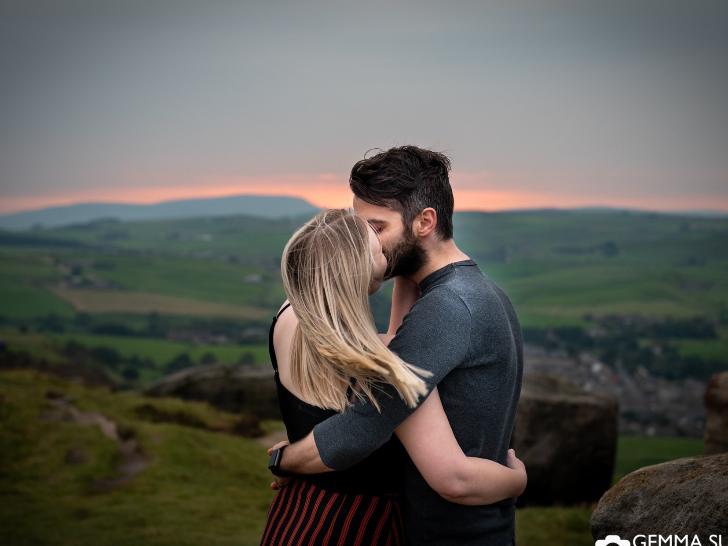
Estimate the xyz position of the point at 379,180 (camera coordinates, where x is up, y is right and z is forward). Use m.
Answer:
(0.47, 0.08, 2.96)

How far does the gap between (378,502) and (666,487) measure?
182cm

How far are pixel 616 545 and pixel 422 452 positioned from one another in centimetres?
171

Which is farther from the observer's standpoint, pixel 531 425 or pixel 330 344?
pixel 531 425

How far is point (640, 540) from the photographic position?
133 inches

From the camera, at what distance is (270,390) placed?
22.8 meters

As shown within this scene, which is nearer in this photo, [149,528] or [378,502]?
[378,502]

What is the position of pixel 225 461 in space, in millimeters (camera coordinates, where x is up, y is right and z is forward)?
(-4527, -3312, 13938)

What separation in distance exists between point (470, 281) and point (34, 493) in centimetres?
1185

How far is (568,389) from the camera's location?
12.4 metres

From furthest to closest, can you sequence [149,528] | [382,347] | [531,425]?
[531,425] > [149,528] > [382,347]

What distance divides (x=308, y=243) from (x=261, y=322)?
71.2 m

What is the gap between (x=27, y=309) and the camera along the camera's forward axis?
70.9 metres

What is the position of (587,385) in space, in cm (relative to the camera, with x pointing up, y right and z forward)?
(-631, 1254, 3266)

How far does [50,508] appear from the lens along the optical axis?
10.4 m

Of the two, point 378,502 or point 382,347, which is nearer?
point 382,347

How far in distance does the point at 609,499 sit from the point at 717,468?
0.67 meters

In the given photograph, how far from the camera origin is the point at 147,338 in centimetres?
6099

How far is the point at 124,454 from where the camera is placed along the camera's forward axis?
46.4 feet

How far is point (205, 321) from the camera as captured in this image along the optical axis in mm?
69490

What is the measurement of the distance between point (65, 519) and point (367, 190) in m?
9.59

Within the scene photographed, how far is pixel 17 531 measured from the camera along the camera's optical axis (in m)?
9.12

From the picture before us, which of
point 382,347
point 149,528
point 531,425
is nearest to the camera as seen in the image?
point 382,347
